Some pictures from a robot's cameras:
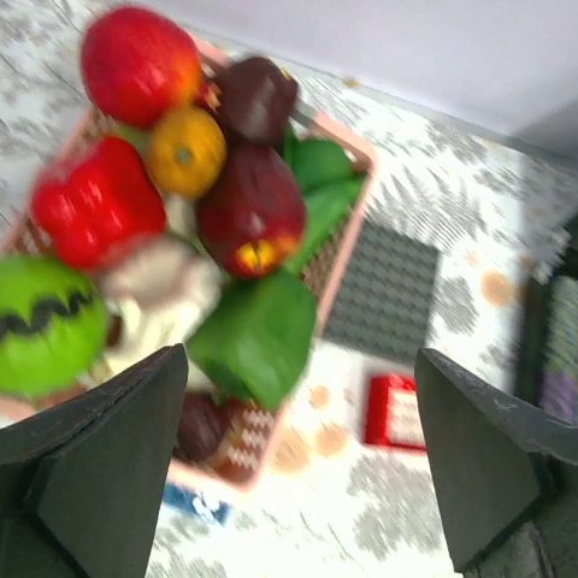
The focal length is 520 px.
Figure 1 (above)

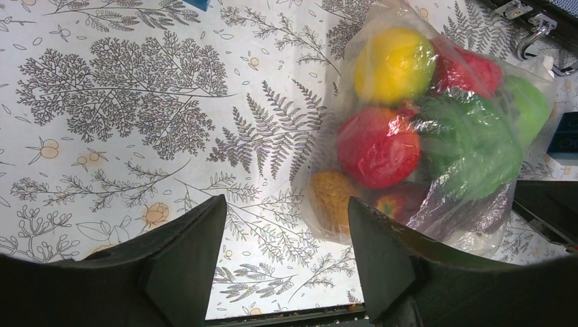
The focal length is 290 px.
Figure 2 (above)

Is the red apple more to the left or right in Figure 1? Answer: Left.
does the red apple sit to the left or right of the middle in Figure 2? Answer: Right.
